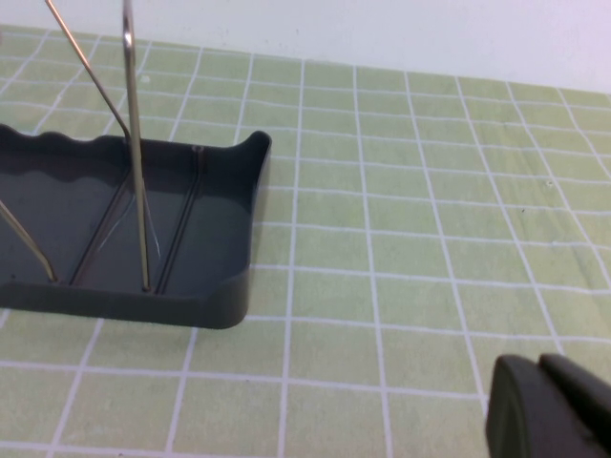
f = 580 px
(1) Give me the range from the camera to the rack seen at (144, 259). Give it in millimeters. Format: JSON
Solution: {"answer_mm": 347}
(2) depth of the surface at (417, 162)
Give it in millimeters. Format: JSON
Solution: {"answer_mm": 470}
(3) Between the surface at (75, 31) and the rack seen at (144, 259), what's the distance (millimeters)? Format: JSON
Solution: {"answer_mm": 326}
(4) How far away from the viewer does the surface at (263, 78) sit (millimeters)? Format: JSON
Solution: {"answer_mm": 536}
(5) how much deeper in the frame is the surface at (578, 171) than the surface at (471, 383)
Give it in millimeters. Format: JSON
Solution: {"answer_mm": 173}
